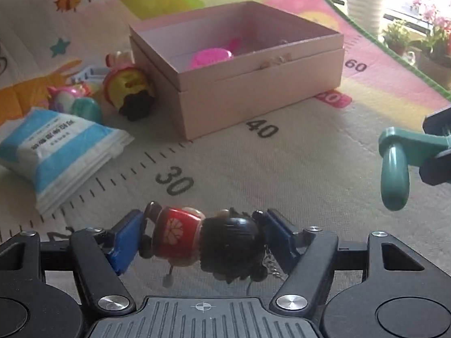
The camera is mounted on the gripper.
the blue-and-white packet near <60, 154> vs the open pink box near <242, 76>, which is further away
The open pink box.

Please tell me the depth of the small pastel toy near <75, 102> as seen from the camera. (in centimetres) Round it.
28cm.

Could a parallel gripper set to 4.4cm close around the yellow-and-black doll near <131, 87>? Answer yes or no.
No.

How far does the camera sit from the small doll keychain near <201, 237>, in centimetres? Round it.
13cm.

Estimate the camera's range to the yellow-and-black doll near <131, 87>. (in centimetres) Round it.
29cm.

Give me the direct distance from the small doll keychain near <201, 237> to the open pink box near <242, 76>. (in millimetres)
167mm.

